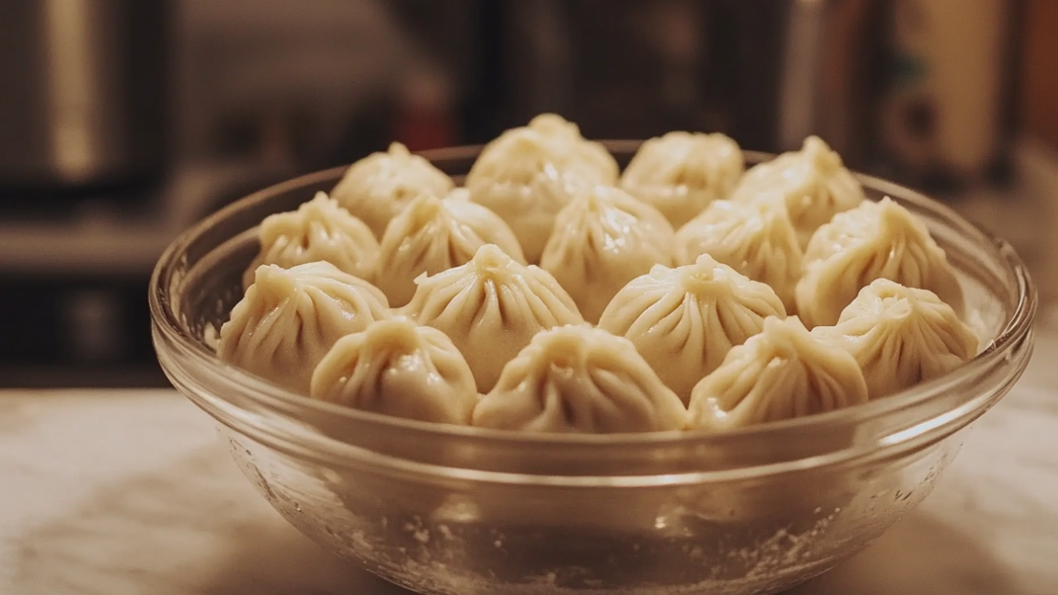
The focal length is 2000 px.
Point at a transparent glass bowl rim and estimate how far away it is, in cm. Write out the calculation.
Position in the image: (287, 402)
Endpoints: (156, 341), (1024, 354)
Apparent span = √((1024 − 156)² + (354 − 341)²) = 868 px
True span ≈ 23.2 cm
Distance = focal length × true span / apparent span = 2000 × 23.2 / 868 = 53.5 cm
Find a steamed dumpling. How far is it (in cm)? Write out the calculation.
Position in the image: (580, 388)
Endpoints: (497, 385), (679, 400)
Apparent span = √((679 − 497)² + (400 − 385)²) = 183 px
True span ≈ 4.7 cm
Distance = focal length × true span / apparent span = 2000 × 4.7 / 183 = 51.4 cm
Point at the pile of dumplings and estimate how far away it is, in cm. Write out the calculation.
Position in the image: (597, 291)
Endpoints: (244, 285), (960, 291)
Apparent span = √((960 − 244)² + (291 − 285)²) = 716 px
True span ≈ 20.7 cm
Distance = focal length × true span / apparent span = 2000 × 20.7 / 716 = 57.8 cm
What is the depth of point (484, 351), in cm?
56.9
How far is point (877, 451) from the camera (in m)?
0.511
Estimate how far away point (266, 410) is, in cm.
52.0
